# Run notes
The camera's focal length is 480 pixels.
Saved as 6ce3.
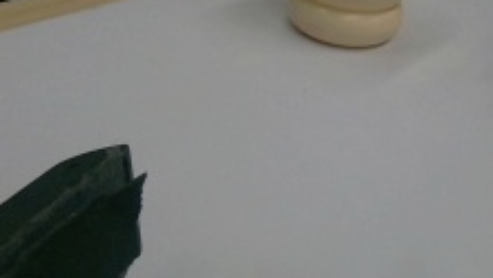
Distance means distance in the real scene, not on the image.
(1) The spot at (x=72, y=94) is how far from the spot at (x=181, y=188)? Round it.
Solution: That's roughly 0.11 m.
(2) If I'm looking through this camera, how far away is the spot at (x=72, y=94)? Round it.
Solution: 0.33 m.
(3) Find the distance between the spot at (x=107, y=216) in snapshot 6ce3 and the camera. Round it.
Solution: Estimated at 0.08 m.
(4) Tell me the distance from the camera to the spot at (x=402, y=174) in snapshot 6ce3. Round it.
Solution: Roughly 0.27 m.
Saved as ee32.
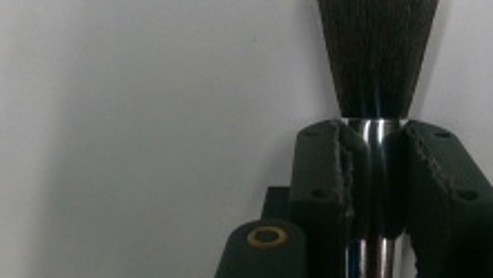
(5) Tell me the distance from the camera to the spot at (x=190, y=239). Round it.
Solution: The camera is 0.12 m from the spot at (x=190, y=239).
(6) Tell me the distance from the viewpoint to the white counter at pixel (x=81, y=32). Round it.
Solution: The depth is 0.12 m.
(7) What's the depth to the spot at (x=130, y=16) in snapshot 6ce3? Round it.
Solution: I'd say 0.42 m.
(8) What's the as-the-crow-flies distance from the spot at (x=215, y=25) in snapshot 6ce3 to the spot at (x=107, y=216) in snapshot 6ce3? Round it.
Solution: About 0.35 m apart.
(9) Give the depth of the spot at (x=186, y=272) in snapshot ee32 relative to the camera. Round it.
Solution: Estimated at 0.12 m.
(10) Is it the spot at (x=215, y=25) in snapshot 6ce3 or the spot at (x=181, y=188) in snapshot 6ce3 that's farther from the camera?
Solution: The spot at (x=215, y=25) in snapshot 6ce3 sits farther back.
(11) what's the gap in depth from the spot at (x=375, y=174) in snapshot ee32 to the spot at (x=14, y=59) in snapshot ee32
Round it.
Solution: Estimated 0.04 m.
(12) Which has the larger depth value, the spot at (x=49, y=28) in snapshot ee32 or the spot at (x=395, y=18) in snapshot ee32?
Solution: The spot at (x=49, y=28) in snapshot ee32 sits farther back.
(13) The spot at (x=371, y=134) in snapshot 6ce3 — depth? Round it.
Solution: I'd say 0.30 m.
